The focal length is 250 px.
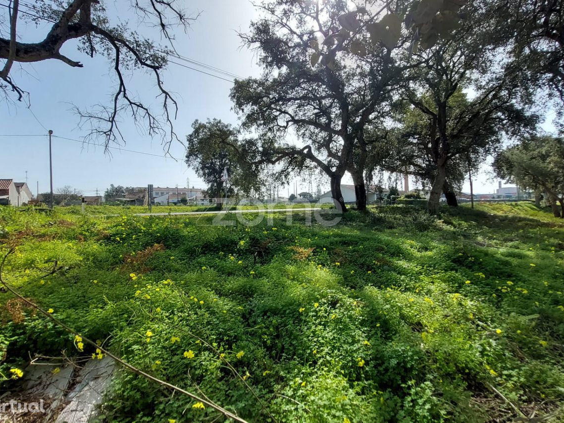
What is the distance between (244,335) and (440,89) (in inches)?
577

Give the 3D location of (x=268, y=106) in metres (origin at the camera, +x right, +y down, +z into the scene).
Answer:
(-0.74, -5.32, 12.49)

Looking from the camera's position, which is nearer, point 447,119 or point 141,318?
point 141,318

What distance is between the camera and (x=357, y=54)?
146 cm

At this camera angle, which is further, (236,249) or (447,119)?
(447,119)

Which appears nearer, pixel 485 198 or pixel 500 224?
pixel 500 224

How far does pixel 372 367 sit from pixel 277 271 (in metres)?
2.06

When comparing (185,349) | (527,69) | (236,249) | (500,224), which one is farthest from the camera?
(500,224)

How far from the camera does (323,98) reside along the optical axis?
1285 cm

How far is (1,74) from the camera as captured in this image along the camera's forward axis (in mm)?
4020

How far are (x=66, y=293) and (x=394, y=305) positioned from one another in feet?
12.1

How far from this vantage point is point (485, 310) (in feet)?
9.47

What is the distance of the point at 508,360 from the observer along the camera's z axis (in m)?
2.16

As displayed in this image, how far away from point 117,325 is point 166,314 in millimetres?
421

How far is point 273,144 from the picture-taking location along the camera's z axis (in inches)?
536

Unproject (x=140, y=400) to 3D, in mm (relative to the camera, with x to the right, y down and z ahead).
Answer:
(-986, 1305, 1650)

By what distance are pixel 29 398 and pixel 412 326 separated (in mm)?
3403

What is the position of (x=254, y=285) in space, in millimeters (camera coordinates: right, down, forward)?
(-396, 1019, 3355)

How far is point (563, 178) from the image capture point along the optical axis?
48.0 ft

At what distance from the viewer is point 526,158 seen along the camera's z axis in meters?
15.4

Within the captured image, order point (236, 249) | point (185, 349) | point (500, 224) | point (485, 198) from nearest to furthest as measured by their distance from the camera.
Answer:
point (185, 349)
point (236, 249)
point (500, 224)
point (485, 198)

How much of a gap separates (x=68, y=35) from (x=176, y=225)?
16.3 feet

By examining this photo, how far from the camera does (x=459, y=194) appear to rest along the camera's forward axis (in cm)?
2472
